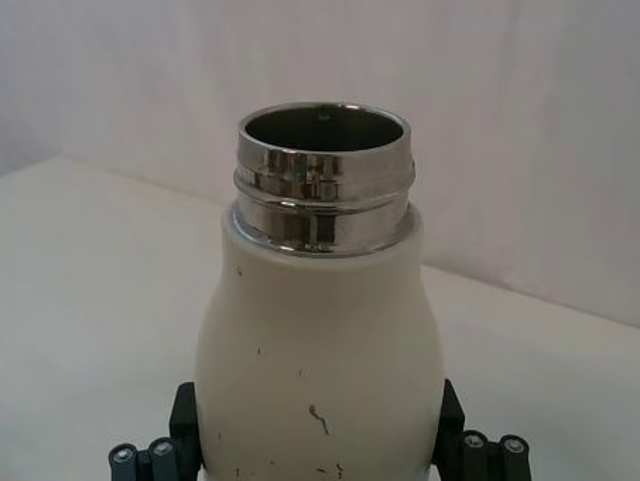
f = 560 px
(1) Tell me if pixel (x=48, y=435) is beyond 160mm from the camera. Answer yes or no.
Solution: Yes
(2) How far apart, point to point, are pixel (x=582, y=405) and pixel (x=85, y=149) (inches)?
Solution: Approximately 23.7in
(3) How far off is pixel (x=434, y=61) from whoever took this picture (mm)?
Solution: Approximately 410mm
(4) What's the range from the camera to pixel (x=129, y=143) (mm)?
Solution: Approximately 635mm
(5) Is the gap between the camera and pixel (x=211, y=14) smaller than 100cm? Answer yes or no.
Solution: Yes
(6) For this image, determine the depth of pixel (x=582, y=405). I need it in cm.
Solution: Approximately 35.9cm
